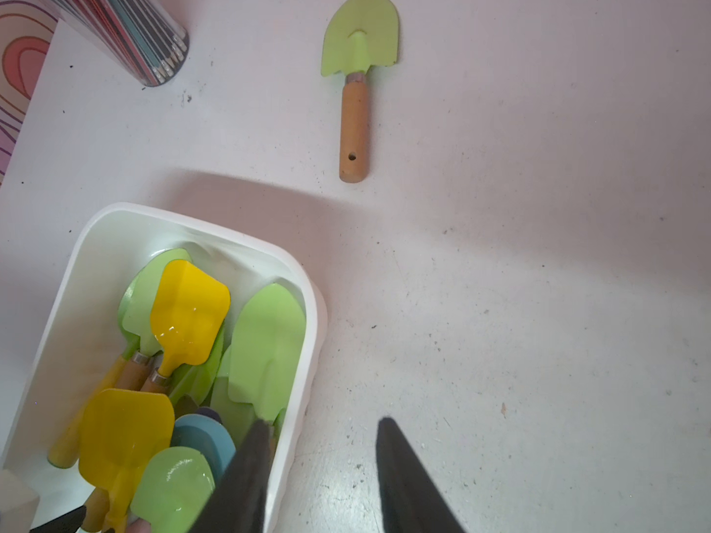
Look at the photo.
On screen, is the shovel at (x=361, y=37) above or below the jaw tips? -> above
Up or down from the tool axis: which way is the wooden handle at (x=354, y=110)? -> up
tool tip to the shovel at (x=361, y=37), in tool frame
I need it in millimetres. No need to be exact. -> right: 34 / up: 116 / forward: 288
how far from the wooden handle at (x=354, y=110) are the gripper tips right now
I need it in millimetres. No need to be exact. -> 250
